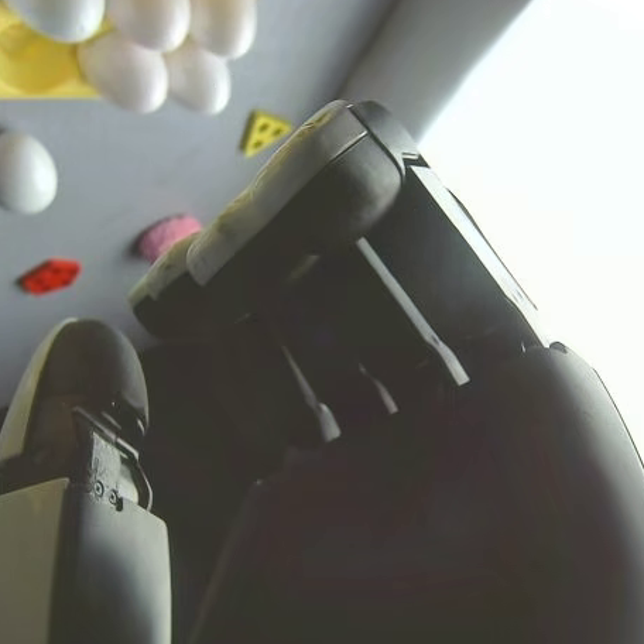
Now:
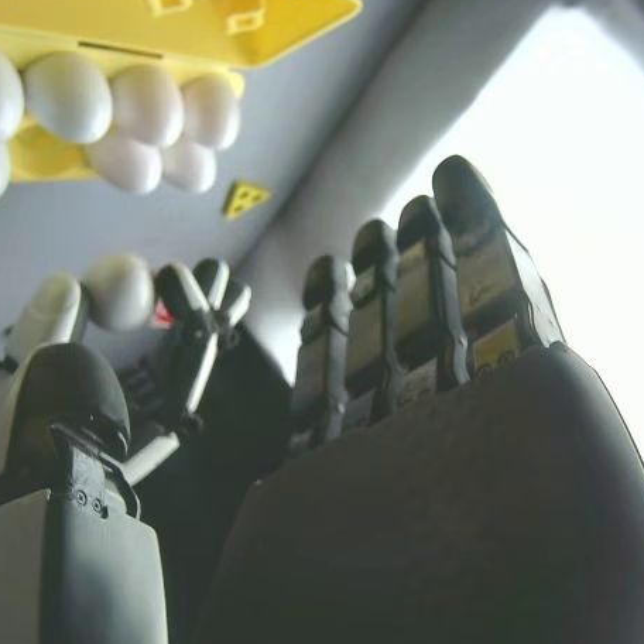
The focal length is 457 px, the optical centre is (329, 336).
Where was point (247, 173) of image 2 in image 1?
[267, 100]
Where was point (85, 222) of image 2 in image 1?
[89, 156]
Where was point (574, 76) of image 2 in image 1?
out of view
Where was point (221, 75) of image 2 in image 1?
out of view
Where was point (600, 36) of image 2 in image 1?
out of view
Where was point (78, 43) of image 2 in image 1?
out of view
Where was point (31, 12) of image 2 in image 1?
out of view
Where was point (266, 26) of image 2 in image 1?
out of view
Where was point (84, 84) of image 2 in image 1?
out of view
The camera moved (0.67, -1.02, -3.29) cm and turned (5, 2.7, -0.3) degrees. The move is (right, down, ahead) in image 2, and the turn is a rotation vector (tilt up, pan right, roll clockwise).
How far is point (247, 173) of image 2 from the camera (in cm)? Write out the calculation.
Same point in image 1: (267, 100)
Lens distortion: small
With the camera's turn undone = (267, 100) rotated by (-5, -2.7, 0.3) degrees = (249, 147)
Shift in y = 147 - 173 = -26 px
Pixels from centre = 147 - 336 = -189 px
Depth = (focal length * move down - pixels from centre * move ahead) / shift = (457 * (-1.02) - (-189) * (-3.29)) / (-26) = (-466.14 - 621.81) / (-26) = -1087.95 / (-26) = 41.8 cm
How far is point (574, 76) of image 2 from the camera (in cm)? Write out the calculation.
Same point in image 1: out of view, so can't triangulate
Depth by eye ≈ 33.5 cm
